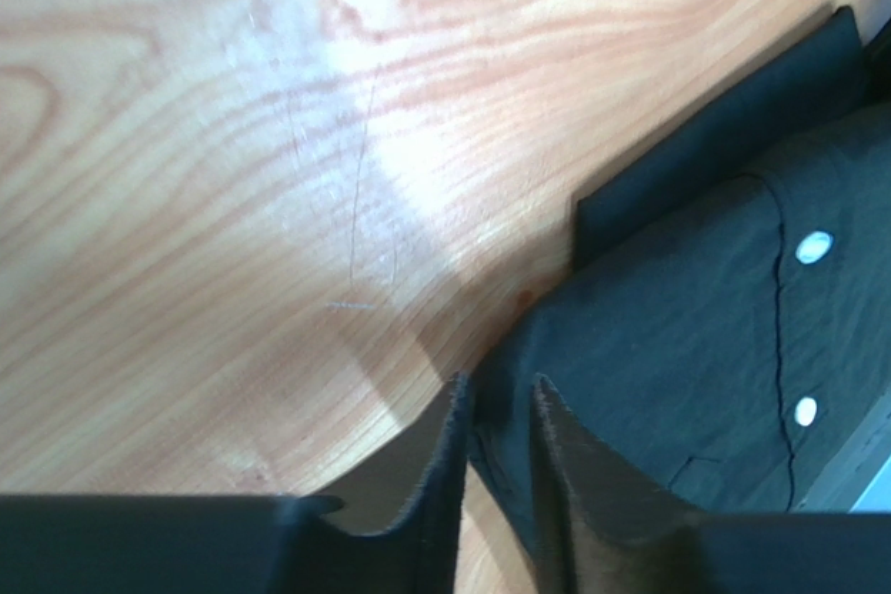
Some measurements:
[request] Is nudging the white button at pixel (x=816, y=244) to the right in the camera frame the way to close the gap between it and the gripper?
[reply] no
[request] Which side border of the image, left or right, has less space between it and the white button at pixel (x=816, y=244)?
[reply] right
